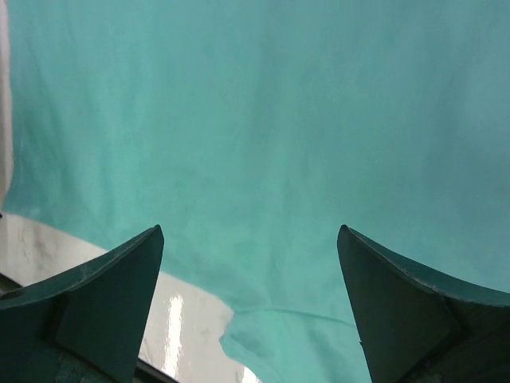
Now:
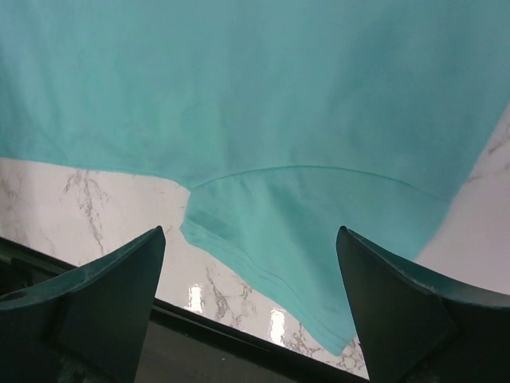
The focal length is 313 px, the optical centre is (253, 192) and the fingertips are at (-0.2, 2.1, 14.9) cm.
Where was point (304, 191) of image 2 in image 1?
[338, 340]
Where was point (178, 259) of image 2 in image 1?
[213, 365]
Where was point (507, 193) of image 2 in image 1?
out of view
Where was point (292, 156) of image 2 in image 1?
[332, 311]
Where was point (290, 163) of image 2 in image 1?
[329, 316]
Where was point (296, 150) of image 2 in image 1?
[336, 307]
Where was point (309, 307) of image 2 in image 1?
out of view
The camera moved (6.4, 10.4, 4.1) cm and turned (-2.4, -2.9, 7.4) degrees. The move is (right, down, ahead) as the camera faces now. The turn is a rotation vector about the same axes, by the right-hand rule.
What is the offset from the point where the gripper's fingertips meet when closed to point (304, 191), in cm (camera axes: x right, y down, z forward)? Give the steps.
Same point in image 1: (338, 340)
Lens distortion: small
Corrected for the turn = (338, 340) rotated by (2.4, 2.9, -7.4) degrees = (371, 314)
Parallax in y = 314 − 191 = 123 px
Pixels from centre = 314 − 192 = 122 px
Depth = (focal length × move down − pixels from centre × move ahead) ÷ parallax = (313 × 10.4 − 122 × 4.1) ÷ 123 = (3255.2 − 500.2) ÷ 123 = 2755 ÷ 123 = 22.4 cm
Right of the camera = (x − centre x) × depth ÷ focal length = (304 − 253) × 22.4 ÷ 313 = 3.6 cm
Down from the camera = (y − centre y) × depth ÷ focal length = (191 − 192) × 22.4 ÷ 313 = -0.1 cm
Offset = (right, down, depth) − fingertips = (3.6, -0.1, 22.4) − (-0.2, 2.1, 14.9) = (3.8, -2.2, 7.5) cm
Is that point where the fingertips would close? no
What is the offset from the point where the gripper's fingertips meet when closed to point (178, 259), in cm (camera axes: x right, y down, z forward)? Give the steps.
Same point in image 1: (213, 365)
Lens distortion: small
Corrected for the turn = (213, 365) rotated by (2.4, 2.9, -7.4) degrees = (251, 350)
Parallax in y = 350 − 259 = 91 px
Pixels from centre = 350 − 192 = 158 px
Depth = (focal length × move down − pixels from centre × move ahead) ÷ parallax = (313 × 10.4 − 158 × 4.1) ÷ 91 = (3255.2 − 647.8) ÷ 91 = 2607.4 ÷ 91 = 28.7 cm
Right of the camera = (x − centre x) × depth ÷ focal length = (178 − 253) × 28.7 ÷ 313 = -6.9 cm
Down from the camera = (y − centre y) × depth ÷ focal length = (259 − 192) × 28.7 ÷ 313 = 6.1 cm
Offset = (right, down, depth) − fingertips = (-6.9, 6.1, 28.7) − (-0.2, 2.1, 14.9) = (-6.7, 4.0, 13.8) cm
Is that point where the fingertips would close? no
